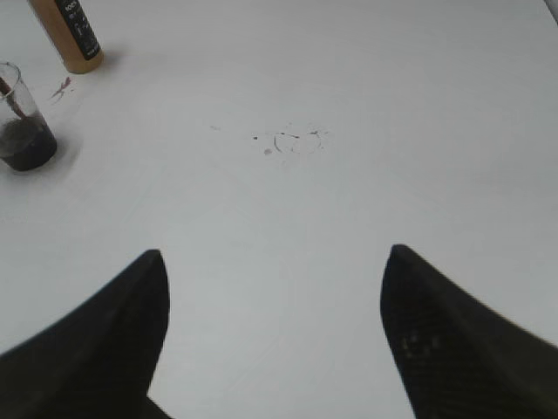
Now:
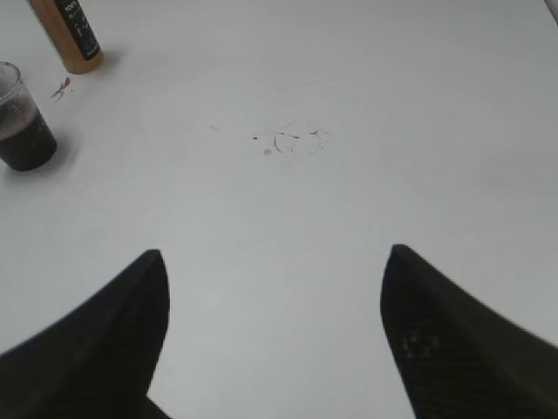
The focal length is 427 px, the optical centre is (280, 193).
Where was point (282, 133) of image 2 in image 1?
[283, 132]
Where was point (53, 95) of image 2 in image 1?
[53, 95]
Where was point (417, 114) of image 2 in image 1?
[417, 114]
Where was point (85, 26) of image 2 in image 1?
[86, 26]
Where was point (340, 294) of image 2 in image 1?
[340, 295]
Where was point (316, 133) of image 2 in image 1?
[316, 133]
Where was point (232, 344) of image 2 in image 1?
[232, 344]
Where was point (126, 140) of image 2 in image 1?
[127, 140]
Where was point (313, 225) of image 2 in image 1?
[313, 225]
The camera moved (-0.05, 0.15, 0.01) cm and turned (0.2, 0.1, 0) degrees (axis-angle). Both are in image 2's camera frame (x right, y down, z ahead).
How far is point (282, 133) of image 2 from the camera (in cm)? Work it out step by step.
In image 1: (283, 132)
Lens distortion: small
With the camera's turn undone = (283, 132) rotated by (-0.2, -0.1, 0) degrees = (282, 134)
Disparity in y = 134 − 133 = 1 px, too small to triangulate
Depth ≈ 45.4 cm
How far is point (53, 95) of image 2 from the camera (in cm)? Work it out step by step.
In image 1: (53, 95)
Lens distortion: small
With the camera's turn undone = (53, 95) rotated by (-0.2, -0.1, 0) degrees = (52, 96)
Disparity in x = 52 − 53 = -1 px, too small to triangulate
Depth ≈ 52.3 cm
